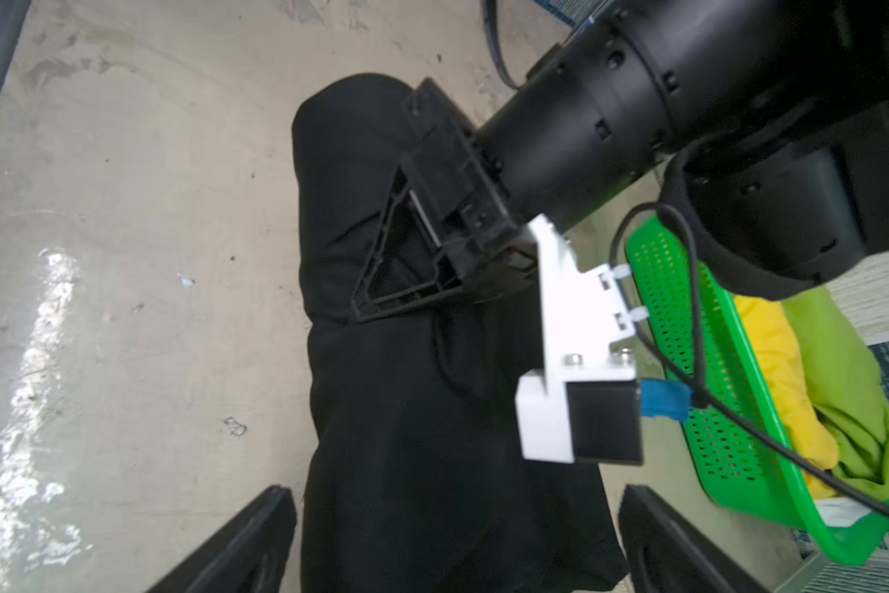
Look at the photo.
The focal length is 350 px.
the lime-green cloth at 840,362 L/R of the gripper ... right
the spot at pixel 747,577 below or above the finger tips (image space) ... below
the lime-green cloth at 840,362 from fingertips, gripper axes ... 370 mm to the right; 107 mm down; 224 mm forward
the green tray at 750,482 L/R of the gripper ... right
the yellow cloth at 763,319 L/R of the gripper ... right
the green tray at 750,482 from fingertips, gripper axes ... 267 mm to the right; 188 mm down; 162 mm forward
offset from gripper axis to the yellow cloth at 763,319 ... 286 mm to the right; 67 mm down
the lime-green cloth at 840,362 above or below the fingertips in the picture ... above
